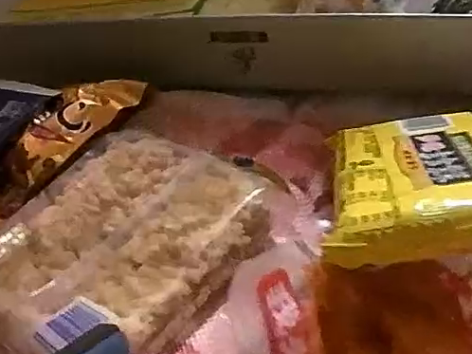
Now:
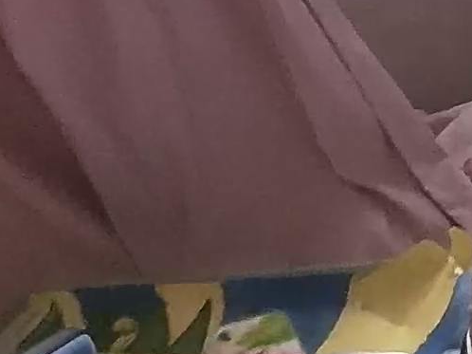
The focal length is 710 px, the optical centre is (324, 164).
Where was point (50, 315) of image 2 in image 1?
out of view
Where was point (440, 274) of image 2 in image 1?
out of view
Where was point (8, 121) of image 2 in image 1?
out of view
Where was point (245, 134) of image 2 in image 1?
out of view
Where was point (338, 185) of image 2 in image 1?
out of view
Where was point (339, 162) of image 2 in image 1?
out of view
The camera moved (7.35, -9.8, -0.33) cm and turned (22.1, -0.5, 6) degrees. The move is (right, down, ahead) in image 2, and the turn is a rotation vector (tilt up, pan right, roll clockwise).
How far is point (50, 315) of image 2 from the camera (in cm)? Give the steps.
Same point in image 1: out of view, so can't triangulate
Depth by eye ≈ 53.5 cm
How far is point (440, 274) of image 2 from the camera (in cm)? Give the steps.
Same point in image 1: out of view, so can't triangulate
Depth by eye ≈ 46.7 cm
